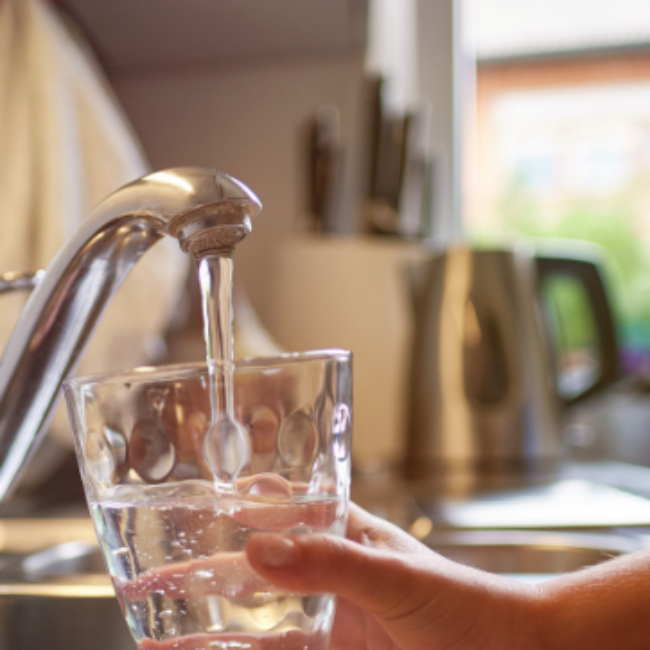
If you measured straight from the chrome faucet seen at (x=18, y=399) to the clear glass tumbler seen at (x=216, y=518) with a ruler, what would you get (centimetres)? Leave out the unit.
14.6
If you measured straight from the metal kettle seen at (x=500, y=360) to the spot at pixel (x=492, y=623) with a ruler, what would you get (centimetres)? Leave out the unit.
78.8
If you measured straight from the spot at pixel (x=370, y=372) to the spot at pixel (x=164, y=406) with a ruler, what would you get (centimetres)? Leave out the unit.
90.8
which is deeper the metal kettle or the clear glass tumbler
metal kettle
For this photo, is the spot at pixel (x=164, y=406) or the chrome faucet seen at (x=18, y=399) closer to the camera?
spot at pixel (x=164, y=406)
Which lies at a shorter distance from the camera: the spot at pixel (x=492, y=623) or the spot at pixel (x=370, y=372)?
spot at pixel (x=492, y=623)
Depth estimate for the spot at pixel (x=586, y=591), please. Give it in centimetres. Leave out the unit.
43.7
